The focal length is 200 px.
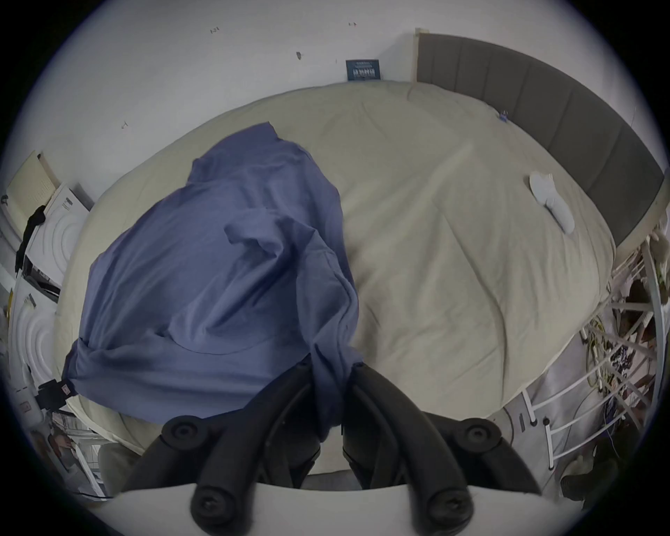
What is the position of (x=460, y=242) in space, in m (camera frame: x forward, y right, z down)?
(0.194, 0.141, -0.029)

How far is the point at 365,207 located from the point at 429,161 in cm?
15.4

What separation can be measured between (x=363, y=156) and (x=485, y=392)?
1.118 ft

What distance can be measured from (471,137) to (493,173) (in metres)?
0.128

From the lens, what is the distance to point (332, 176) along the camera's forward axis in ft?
0.853

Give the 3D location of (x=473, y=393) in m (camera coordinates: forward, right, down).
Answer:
(0.124, 0.123, 0.111)

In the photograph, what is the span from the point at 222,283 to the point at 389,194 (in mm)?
220

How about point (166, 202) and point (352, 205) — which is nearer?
point (352, 205)

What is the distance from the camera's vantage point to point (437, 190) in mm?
232

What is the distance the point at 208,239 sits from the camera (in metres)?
0.223

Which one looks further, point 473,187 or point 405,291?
point 473,187

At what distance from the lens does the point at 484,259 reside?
18.1cm

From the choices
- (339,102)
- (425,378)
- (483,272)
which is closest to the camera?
(425,378)

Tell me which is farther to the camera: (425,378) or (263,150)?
(263,150)

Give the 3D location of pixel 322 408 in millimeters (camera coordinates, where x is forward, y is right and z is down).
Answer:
(80, -6, 67)

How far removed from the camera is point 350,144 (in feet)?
0.982

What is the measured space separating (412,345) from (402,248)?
9.6cm

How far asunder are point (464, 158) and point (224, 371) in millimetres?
450

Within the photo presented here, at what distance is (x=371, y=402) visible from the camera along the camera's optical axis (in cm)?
6.0

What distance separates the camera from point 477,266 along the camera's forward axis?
177 mm

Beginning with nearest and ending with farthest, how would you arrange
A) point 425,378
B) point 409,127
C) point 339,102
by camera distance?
point 425,378 < point 409,127 < point 339,102

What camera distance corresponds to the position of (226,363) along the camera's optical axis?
15.2 cm

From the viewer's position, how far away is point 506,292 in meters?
0.159
